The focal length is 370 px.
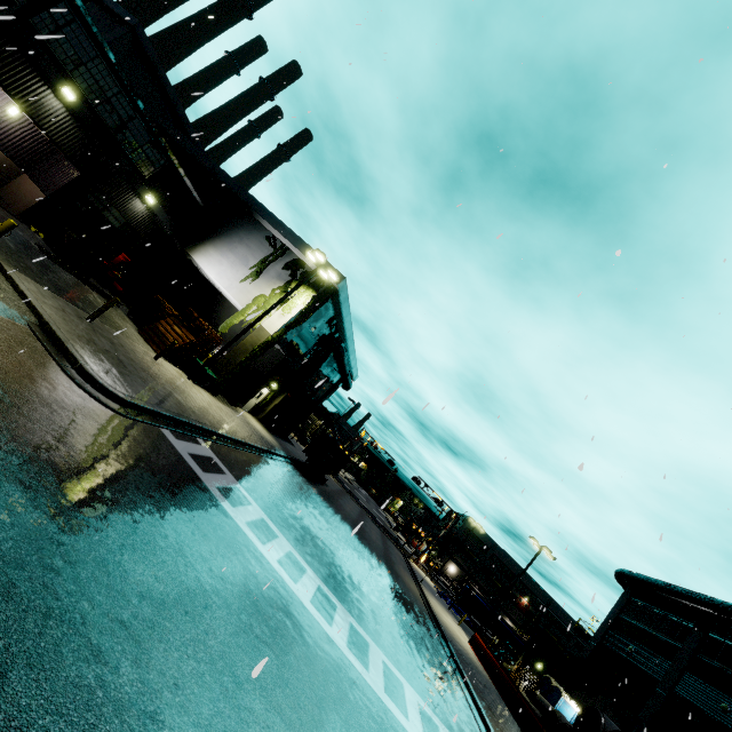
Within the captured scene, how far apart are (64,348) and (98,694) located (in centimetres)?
830

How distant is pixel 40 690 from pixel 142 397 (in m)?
8.75

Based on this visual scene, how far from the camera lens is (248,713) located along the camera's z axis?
504 cm

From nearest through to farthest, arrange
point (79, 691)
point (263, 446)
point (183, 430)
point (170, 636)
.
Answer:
point (79, 691)
point (170, 636)
point (183, 430)
point (263, 446)

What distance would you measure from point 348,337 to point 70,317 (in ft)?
69.0

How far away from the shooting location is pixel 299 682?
6.58 metres

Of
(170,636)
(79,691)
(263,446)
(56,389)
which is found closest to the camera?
(79,691)

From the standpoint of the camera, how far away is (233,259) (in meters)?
24.4

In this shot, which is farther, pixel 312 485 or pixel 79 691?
pixel 312 485

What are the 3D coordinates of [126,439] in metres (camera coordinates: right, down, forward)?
(-5.58, 1.72, 8.52)

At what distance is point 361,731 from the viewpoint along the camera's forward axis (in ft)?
23.0

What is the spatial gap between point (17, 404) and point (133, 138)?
59.3 feet

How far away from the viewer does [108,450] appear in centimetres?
748

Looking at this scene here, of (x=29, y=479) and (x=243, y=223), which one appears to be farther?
(x=243, y=223)

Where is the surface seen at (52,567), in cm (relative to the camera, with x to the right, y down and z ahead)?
(-370, 238, 431)

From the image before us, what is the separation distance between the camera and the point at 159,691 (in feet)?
13.8

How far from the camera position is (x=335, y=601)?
38.5 feet

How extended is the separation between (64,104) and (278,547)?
19.9m

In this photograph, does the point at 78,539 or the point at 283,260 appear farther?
the point at 283,260

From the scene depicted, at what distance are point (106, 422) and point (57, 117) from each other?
15.7 metres

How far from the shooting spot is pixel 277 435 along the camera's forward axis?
3447 centimetres

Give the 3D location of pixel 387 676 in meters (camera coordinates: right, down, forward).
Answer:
(0.59, 8.70, 10.26)

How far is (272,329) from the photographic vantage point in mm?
22219
